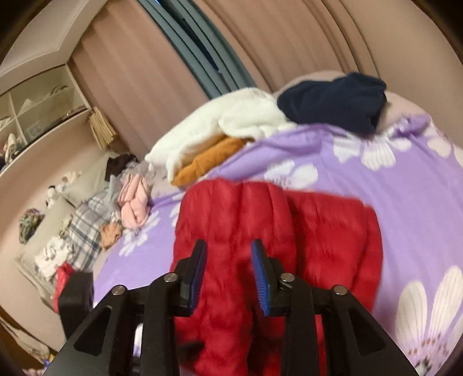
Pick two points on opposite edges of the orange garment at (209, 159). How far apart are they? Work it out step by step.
Real size ~ 6.3 cm
Edges: (204, 151), (214, 167)
Apparent size = sqrt((214 - 204)**2 + (167 - 151)**2) = 19 px
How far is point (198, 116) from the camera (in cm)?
58.1
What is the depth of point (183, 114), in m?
1.283
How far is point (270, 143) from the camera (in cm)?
46.4
